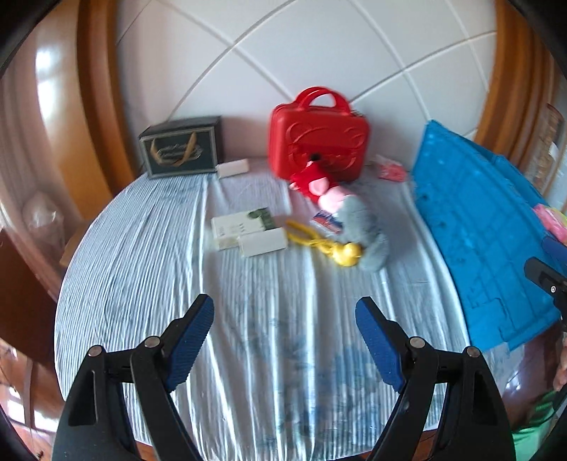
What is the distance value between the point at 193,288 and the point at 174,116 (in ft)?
2.076

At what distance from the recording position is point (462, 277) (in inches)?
13.83

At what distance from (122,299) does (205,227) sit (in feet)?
0.866

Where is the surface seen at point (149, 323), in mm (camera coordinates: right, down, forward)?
(-251, 160, 333)

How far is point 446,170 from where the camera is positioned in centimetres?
38.9

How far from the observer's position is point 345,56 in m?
0.499

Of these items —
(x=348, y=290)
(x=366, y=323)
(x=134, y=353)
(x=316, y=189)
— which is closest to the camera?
(x=134, y=353)

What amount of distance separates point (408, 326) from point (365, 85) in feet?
2.403

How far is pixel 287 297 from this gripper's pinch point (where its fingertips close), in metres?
0.277

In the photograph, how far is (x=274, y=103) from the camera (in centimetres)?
63.2

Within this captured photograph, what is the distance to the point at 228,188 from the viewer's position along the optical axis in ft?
2.051

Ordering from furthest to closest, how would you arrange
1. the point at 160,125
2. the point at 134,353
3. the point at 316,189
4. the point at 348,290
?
the point at 160,125, the point at 316,189, the point at 348,290, the point at 134,353

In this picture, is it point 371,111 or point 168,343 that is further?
point 371,111

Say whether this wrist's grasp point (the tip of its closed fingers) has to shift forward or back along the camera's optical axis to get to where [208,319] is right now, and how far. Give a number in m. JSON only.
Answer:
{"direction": "back", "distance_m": 0.027}

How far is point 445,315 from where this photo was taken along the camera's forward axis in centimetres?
36.0

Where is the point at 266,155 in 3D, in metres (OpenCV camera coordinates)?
(-0.059, -0.311, 0.774)

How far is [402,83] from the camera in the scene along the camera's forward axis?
0.541 m

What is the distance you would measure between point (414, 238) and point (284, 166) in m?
0.422

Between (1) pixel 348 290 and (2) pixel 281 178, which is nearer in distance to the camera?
(1) pixel 348 290

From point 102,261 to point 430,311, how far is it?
784 mm

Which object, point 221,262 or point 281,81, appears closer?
point 221,262

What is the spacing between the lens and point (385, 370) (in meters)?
0.063

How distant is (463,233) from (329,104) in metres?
0.575

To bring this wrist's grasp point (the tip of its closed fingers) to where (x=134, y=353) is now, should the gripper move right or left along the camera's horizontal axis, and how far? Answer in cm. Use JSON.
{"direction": "left", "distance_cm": 5.7}

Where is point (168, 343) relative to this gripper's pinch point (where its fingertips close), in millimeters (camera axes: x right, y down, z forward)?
(-44, 6, -61)

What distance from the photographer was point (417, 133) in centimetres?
68.1

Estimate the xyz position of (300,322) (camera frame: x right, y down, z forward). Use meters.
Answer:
(0.032, 0.148, 0.363)
